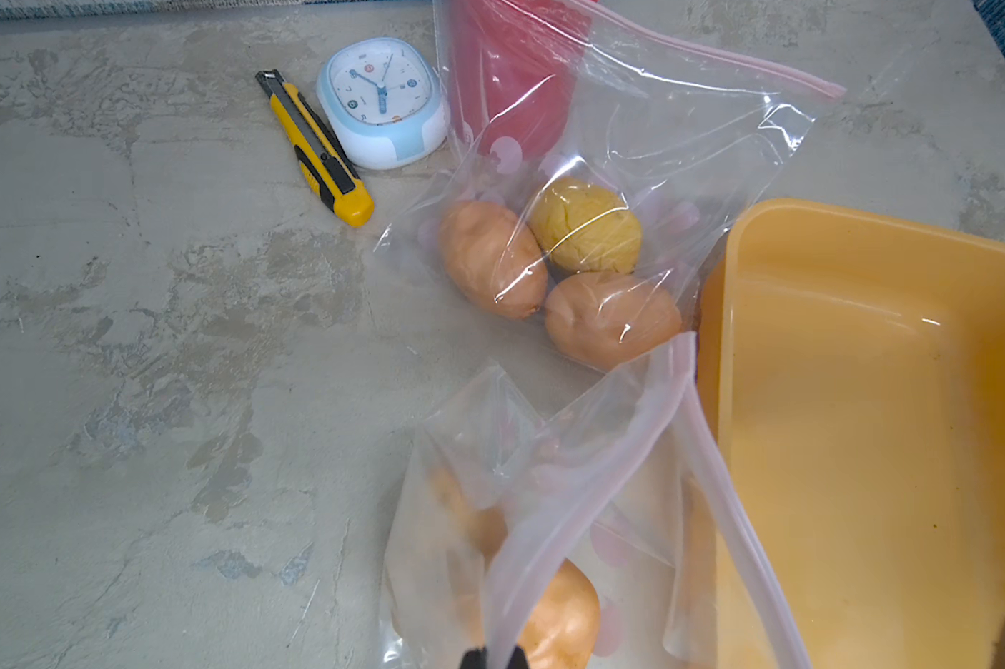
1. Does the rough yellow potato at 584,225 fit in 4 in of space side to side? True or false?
true
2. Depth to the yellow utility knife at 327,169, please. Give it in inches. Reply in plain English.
The range from the camera to the yellow utility knife at 327,169 is 14.8 in.
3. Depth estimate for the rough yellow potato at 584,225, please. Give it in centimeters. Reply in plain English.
Relative to the camera, the rough yellow potato at 584,225 sits at a depth of 32.3 cm.
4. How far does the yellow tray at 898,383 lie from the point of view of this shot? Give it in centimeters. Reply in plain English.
The yellow tray at 898,383 sits 38.1 cm from the camera.
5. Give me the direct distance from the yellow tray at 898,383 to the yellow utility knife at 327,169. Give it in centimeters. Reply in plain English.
The yellow tray at 898,383 and the yellow utility knife at 327,169 sit about 48.1 cm from each other.
